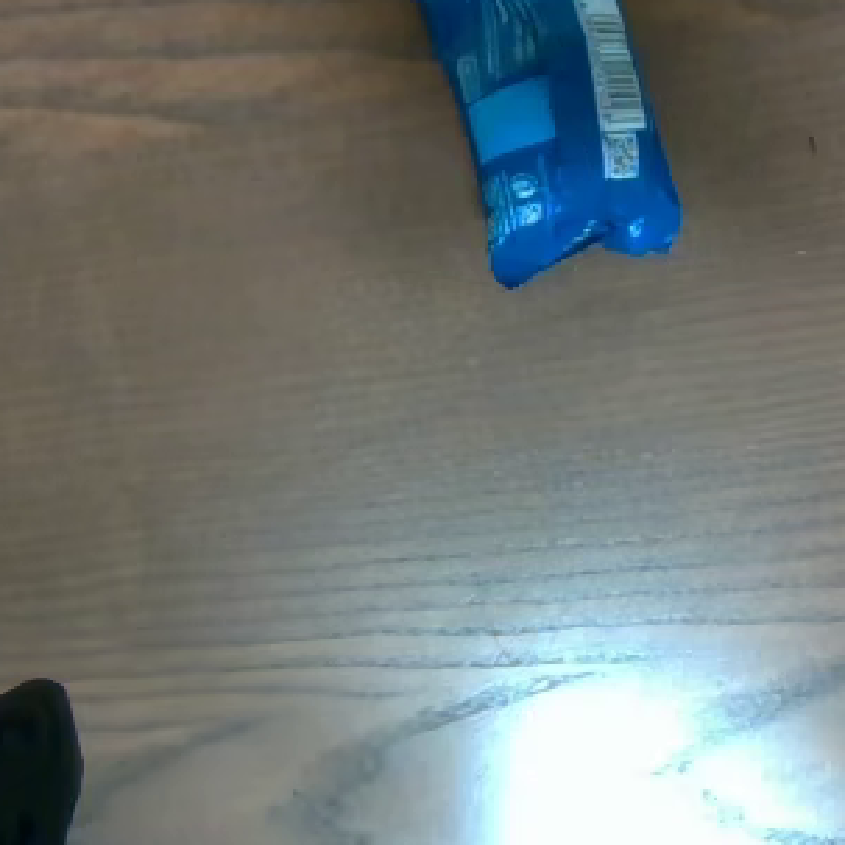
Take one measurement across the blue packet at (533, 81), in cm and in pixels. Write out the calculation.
Actual size ~ 4.6 cm
Edges: (459, 103), (630, 54)
Size in pixels = sqrt((630 - 459)**2 + (103 - 54)**2) = 178 px
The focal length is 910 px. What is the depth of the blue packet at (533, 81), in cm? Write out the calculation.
Distance = focal length * actual size / size in pixels = 910 * 4.6 / 178 = 23.5 cm
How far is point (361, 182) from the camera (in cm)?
27.0
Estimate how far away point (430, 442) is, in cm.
27.5
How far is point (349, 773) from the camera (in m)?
0.283
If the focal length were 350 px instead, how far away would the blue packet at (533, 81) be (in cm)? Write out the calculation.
Distance = focal length * actual size / size in pixels = 350 * 4.6 / 178 = 9.0 cm
